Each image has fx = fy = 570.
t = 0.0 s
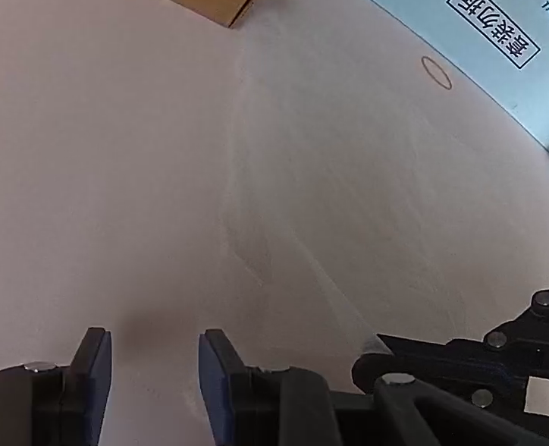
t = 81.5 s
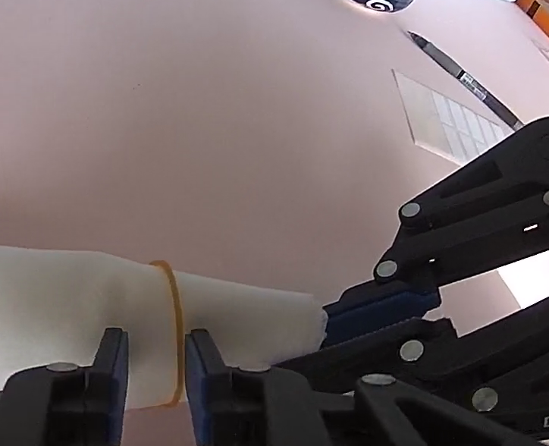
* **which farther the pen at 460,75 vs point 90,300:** The pen at 460,75.
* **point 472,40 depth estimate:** 23.2 in.
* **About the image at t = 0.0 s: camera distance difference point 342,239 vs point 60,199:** 3.7 in.
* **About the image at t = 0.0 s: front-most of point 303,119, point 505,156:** Point 303,119.
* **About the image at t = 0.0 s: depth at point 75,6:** 10.4 in.
